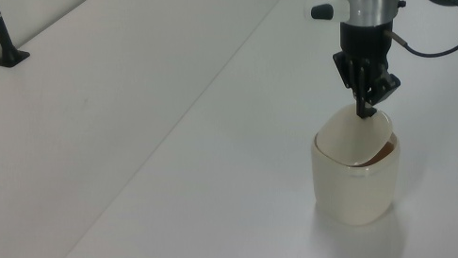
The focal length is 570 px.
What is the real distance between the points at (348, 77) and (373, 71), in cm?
7.2
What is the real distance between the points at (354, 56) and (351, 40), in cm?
2.5
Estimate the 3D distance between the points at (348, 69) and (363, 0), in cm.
16.8
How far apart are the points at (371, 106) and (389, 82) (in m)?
0.079
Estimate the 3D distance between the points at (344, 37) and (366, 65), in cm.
5.7
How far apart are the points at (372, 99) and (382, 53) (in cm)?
8.1
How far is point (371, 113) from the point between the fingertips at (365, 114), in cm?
1.9
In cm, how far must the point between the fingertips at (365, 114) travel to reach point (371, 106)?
3.0
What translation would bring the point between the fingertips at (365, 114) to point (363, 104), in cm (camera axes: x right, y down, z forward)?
-0.7, -1.6, -2.9
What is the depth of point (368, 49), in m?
0.806
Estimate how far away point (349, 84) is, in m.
0.905
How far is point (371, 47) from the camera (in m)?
0.804
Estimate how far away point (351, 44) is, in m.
0.812
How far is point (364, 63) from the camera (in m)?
0.848
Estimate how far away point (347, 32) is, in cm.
80.8
